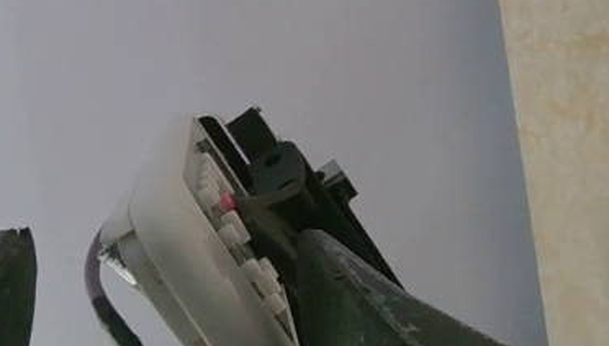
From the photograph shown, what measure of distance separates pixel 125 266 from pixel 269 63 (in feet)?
1.942

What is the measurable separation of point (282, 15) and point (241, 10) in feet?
0.135

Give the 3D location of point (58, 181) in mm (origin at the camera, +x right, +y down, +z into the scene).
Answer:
(-243, 9, 671)

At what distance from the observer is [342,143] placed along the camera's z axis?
2.371 feet

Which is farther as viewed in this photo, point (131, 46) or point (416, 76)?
point (416, 76)

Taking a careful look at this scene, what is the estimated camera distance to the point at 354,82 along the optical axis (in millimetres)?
723

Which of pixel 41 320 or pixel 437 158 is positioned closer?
pixel 41 320

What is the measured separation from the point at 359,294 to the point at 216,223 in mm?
58

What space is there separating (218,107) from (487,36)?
0.912 ft

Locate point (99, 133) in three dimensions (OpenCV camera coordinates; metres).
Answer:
(-0.203, -0.039, 0.677)

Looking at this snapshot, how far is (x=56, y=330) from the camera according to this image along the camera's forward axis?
676mm

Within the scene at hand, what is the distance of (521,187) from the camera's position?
0.754 meters

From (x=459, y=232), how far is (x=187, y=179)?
0.626m

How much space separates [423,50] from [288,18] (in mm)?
138

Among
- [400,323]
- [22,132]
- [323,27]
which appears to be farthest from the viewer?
[323,27]

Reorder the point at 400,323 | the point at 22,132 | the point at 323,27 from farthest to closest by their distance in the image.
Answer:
1. the point at 323,27
2. the point at 22,132
3. the point at 400,323

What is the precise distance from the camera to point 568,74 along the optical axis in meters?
0.596

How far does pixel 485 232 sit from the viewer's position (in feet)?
2.464

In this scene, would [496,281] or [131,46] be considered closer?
[131,46]

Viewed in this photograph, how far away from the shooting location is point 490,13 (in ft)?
2.438

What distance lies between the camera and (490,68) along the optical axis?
74.5cm

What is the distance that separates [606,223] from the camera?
1.904 ft

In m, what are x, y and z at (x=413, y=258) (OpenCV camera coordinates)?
(0.104, 0.084, 0.740)
